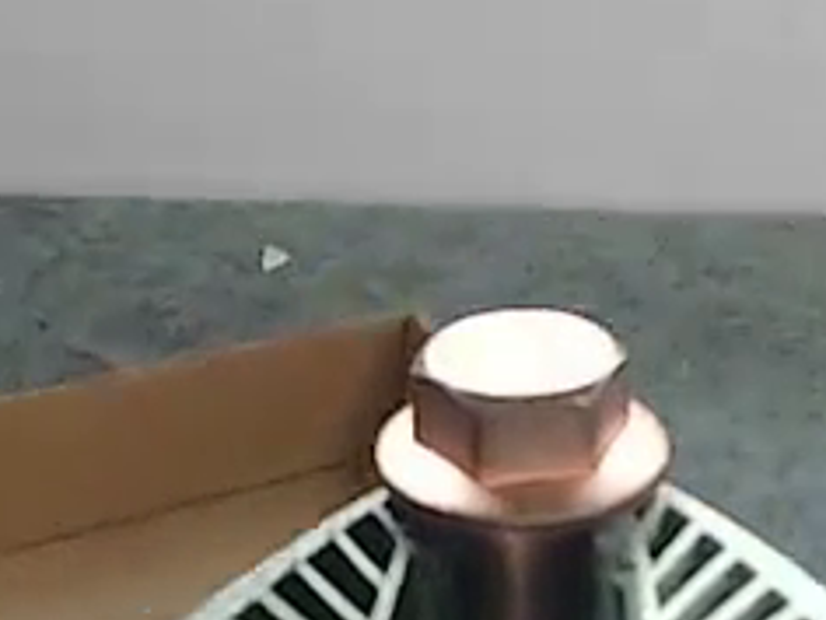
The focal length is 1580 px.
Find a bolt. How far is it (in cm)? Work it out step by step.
Pixel: (516, 436)
Opposite edges: (410, 411), (626, 387)
Size in pixels = sqrt((626 - 410)^2 + (411 - 387)^2) = 217 px
True size: about 1.7 cm
Depth = focal length * true size / size in pixels = 1580 * 1.7 / 217 = 12.4 cm
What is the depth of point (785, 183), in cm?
57.3
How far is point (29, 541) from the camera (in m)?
0.389
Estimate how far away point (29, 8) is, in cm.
47.5
